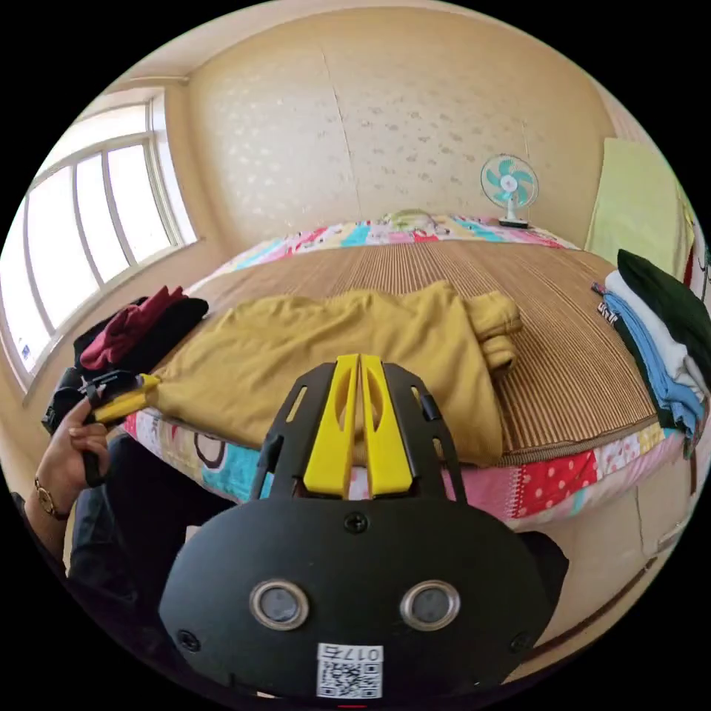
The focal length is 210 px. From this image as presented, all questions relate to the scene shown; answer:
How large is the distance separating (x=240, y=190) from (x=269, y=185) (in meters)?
0.359

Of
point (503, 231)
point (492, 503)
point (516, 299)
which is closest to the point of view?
point (492, 503)

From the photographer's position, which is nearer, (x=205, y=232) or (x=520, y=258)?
(x=520, y=258)

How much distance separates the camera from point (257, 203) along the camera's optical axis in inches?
61.67

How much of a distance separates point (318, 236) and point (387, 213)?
678mm

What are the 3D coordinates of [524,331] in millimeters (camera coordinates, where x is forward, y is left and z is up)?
(307, -315, 58)

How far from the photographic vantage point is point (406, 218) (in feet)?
4.014

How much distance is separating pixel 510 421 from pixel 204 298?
120.6cm

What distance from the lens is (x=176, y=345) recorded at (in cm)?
53.0

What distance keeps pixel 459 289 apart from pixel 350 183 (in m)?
1.655

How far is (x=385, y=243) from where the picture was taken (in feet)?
3.049

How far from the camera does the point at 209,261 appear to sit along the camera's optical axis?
1690mm

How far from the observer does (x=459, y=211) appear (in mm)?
1375

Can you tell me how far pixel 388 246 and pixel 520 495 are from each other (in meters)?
0.977

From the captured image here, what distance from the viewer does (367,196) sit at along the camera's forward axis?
56.91 inches

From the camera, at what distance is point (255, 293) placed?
0.682 m

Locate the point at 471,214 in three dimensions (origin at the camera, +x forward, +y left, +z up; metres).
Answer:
(1.364, -1.012, 1.286)

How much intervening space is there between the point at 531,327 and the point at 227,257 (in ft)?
8.579

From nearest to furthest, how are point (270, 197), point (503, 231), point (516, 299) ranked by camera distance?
1. point (516, 299)
2. point (503, 231)
3. point (270, 197)

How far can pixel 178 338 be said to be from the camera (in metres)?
0.539

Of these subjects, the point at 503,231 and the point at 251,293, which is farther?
the point at 503,231

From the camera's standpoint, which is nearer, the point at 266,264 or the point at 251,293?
the point at 251,293

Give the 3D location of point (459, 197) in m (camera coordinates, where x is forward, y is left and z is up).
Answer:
(1.292, -0.885, 1.396)
